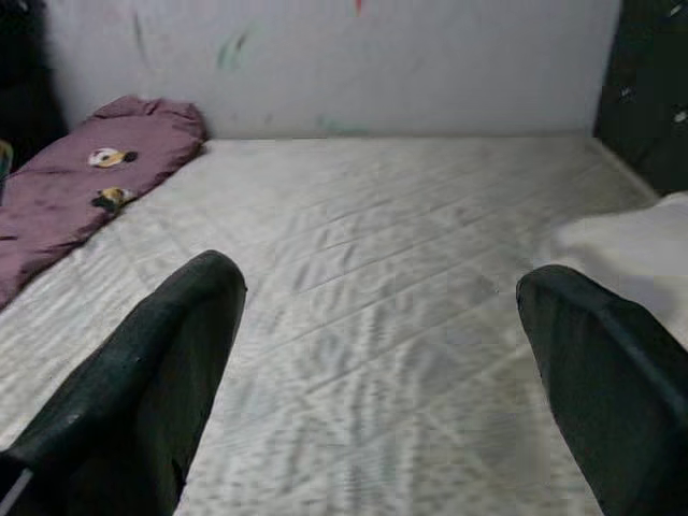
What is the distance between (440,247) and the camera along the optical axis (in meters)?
0.827

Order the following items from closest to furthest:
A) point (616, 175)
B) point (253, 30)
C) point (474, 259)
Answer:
point (474, 259), point (616, 175), point (253, 30)

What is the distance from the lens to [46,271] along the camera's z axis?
0.861 metres

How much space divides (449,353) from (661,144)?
0.724 m

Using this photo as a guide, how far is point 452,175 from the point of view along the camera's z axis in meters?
1.115

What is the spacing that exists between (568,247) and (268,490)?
0.511 metres

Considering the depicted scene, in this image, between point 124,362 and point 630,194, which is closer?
point 124,362

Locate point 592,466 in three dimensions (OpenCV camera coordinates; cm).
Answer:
(4.3, 3.7, 7.7)

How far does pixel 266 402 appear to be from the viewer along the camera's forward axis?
1.777 ft

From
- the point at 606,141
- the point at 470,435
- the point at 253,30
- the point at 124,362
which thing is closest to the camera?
the point at 124,362

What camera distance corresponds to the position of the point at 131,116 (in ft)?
4.795

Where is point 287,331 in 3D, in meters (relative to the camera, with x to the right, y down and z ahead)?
(-0.085, 0.114, 0.650)

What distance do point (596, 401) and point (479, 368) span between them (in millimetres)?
528

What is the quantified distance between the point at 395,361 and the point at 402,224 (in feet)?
1.281

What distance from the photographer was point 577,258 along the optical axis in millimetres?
605

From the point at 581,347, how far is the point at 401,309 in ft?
1.995

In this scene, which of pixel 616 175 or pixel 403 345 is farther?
pixel 616 175

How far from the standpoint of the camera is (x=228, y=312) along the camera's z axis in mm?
93

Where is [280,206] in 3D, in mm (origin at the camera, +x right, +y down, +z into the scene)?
(-151, -110, 1025)

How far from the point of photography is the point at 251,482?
45.5 centimetres

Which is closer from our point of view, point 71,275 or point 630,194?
point 71,275

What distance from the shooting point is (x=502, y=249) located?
80.8 centimetres

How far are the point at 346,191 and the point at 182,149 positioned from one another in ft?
1.904
